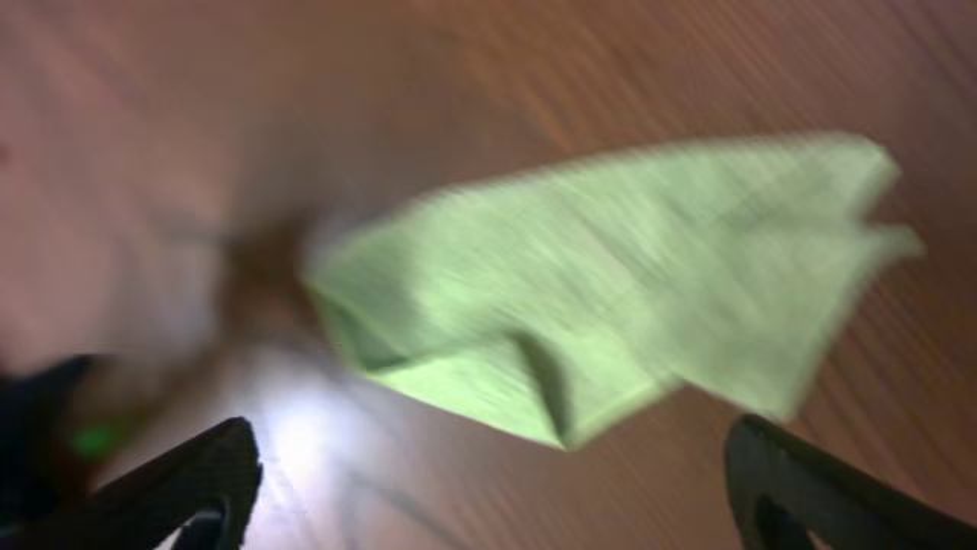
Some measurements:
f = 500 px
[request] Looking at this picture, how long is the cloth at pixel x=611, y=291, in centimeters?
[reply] 33.0 cm
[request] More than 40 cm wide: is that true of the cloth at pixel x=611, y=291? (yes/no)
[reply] no
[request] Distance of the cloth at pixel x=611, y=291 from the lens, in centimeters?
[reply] 29.0 cm
